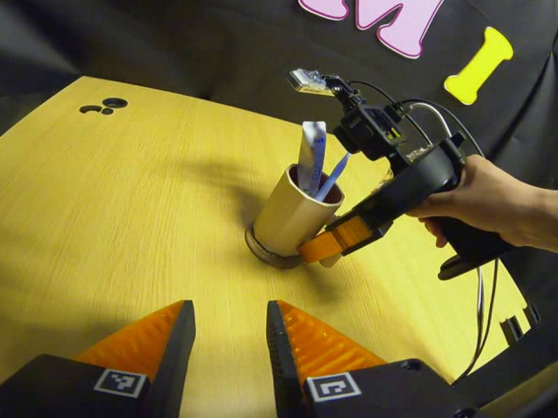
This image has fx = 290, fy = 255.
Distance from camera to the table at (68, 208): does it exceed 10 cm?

yes

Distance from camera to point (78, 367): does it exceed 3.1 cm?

yes

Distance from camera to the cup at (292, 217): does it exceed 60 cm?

no

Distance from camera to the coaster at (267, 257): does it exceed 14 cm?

yes

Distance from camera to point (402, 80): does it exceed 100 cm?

no

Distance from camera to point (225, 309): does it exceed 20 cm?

yes

